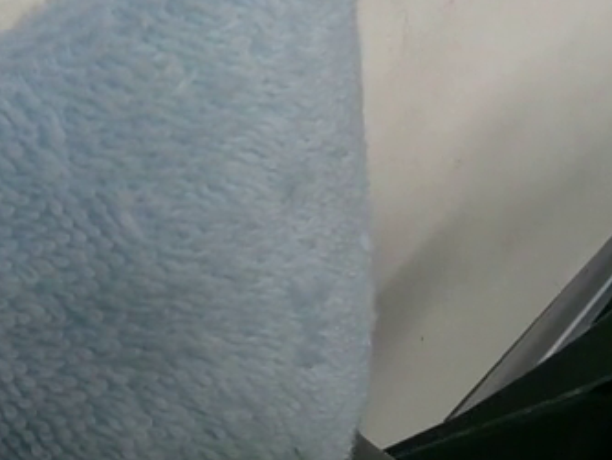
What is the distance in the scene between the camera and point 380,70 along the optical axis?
294 millimetres

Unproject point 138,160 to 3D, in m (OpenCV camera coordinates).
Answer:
(-0.019, -0.008, 0.079)

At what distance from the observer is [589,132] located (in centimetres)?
38.1

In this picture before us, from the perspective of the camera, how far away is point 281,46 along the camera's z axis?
0.091 metres

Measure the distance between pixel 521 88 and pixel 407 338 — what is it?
0.429 ft

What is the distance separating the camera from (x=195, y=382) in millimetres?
82

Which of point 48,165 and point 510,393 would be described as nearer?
point 48,165

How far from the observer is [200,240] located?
0.269 ft

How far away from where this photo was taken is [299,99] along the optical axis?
0.092 m

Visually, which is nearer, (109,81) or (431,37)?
(109,81)

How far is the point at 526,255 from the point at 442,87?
9.9 centimetres

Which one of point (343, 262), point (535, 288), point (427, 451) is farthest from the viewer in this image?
point (535, 288)

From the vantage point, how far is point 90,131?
78 mm

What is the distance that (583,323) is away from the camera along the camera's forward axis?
1.258 ft

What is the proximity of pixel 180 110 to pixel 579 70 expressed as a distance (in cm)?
33.4

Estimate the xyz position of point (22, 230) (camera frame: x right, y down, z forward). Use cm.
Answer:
(-3.1, 0.0, 7.6)

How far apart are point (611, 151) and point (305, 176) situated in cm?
34.5

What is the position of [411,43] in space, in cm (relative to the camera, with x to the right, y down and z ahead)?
(4.3, -7.7, 30.3)

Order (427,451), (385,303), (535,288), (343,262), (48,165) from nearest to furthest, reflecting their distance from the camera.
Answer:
(48,165) < (343,262) < (427,451) < (385,303) < (535,288)

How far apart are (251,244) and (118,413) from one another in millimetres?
25

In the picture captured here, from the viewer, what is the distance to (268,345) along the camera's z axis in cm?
8.7

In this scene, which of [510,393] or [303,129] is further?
[510,393]
